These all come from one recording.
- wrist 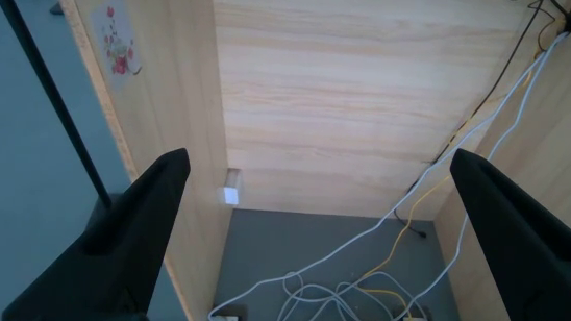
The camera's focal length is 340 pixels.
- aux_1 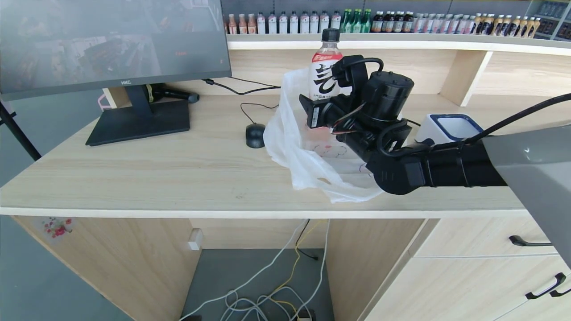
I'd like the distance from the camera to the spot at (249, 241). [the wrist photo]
That's 106.5 centimetres.

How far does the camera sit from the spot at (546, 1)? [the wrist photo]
That's 67.7 centimetres.

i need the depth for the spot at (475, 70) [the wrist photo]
About 78.3 centimetres.

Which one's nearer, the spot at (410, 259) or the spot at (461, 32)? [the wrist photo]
The spot at (461, 32) is closer to the camera.

